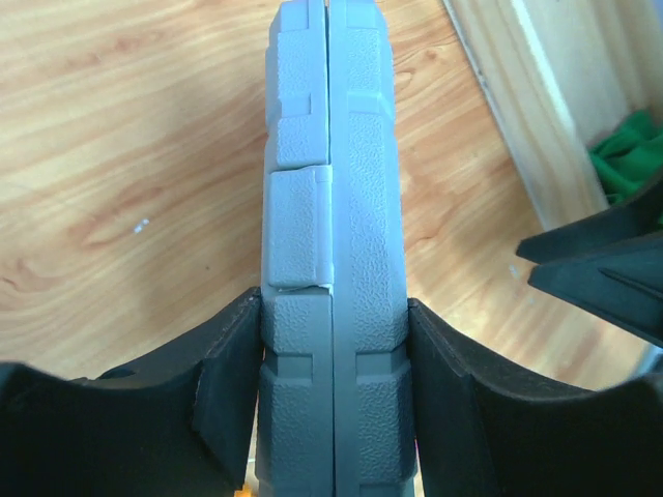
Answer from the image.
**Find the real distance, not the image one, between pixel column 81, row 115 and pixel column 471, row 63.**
about 29.9 cm

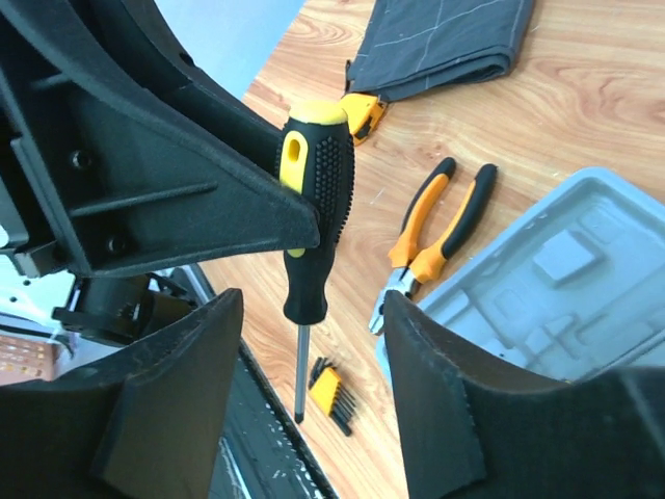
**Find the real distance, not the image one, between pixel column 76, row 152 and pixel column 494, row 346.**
about 24.9 cm

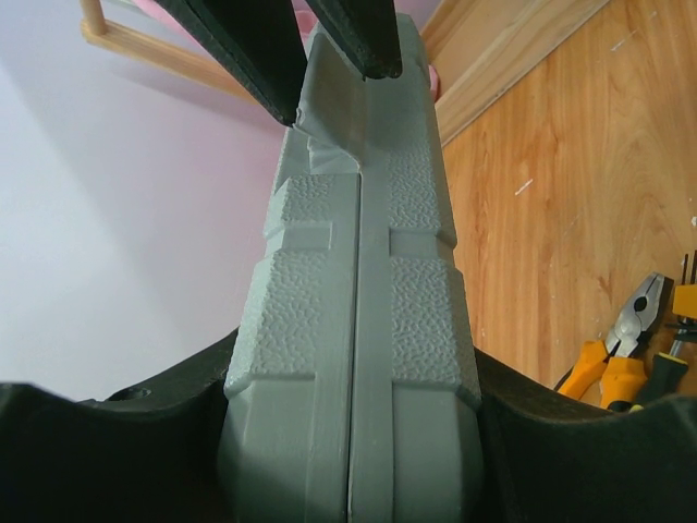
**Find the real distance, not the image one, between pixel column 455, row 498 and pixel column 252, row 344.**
about 4.1 cm

